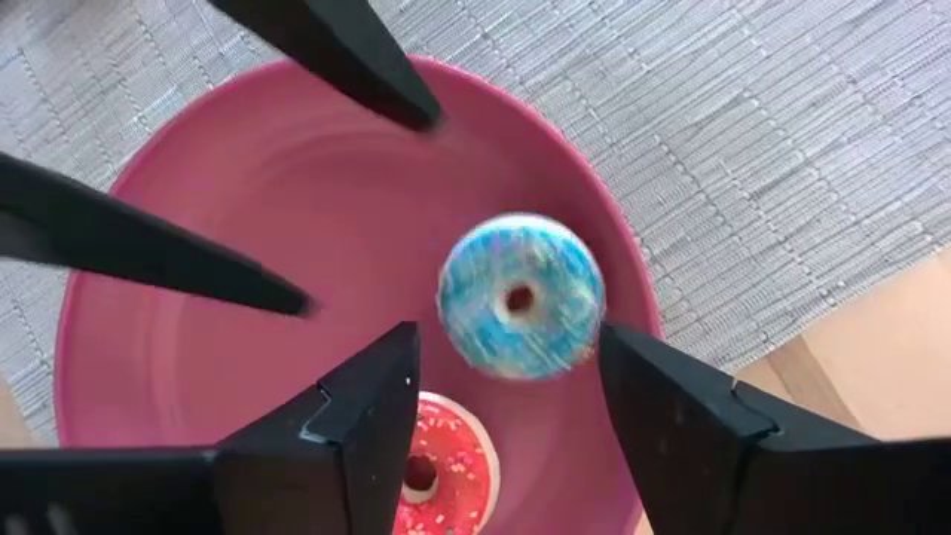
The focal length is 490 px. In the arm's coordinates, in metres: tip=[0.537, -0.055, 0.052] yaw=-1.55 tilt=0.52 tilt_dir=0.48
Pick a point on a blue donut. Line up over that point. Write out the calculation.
Blue donut: pixel (519, 297)
Going straight down, the gripper lands at: (535, 345)
Gap right in the image: about -0.005 m
Gap up in the image: about 0.013 m
Image right, in the arm's axes = (cos(yaw), sin(yaw)) = (cos(-1.55), sin(-1.55)) = (0.021, -1.000)
Image up, in the arm's axes = (-sin(yaw), cos(yaw)) = (1.000, 0.021)
Move = gap right * image right + gap up * image up = -0.005 * (0.021, -1.000) + 0.013 * (1.000, 0.021) = (0.013, 0.005) m
Target = tip + move = (0.537, -0.055) + (0.013, 0.005) = (0.550, -0.050) m
Distance to move = sqrt(0.013^2 + 0.005^2) = 0.014 m
Lined up already (within 0.02 m)? 0.014 < 0.02, so yes
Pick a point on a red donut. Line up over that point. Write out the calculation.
Red donut: pixel (431, 464)
Going straight down, the gripper lands at: (535, 345)
Gap right in the image: about -0.030 m
Gap up in the image: about -0.033 m
Image right, in the arm's axes = (cos(yaw), sin(yaw)) = (cos(-1.55), sin(-1.55)) = (0.021, -1.000)
Image up, in the arm's axes = (-sin(yaw), cos(yaw)) = (1.000, 0.021)
Move = gap right * image right + gap up * image up = -0.030 * (0.021, -1.000) + (-0.033) * (1.000, 0.021) = (-0.034, 0.029) m
Target = tip + move = (0.537, -0.055) + (-0.034, 0.029) = (0.503, -0.026) m
Distance to move = sqrt((-0.034)^2 + 0.029^2) = 0.045 m
Lined up already (within 0.02 m)? 0.045 >= 0.02, so no
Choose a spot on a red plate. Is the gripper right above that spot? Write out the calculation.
Red plate: pixel (223, 177)
Going straight down, the gripper lands at: (535, 345)
Gap right in the image: about -0.111 m
Gap up in the image: about 0.057 m
Image right, in the arm's axes = (cos(yaw), sin(yaw)) = (cos(-1.55), sin(-1.55)) = (0.021, -1.000)
Image up, in the arm's axes = (-sin(yaw), cos(yaw)) = (1.000, 0.021)
Move = gap right * image right + gap up * image up = -0.111 * (0.021, -1.000) + 0.057 * (1.000, 0.021) = (0.055, 0.112) m
Target = tip + move = (0.537, -0.055) + (0.055, 0.112) = (0.592, 0.057) m
Distance to move = sqrt(0.055^2 + 0.112^2) = 0.125 m
Lined up (within 0.02 m)? 0.125 >= 0.02, so no
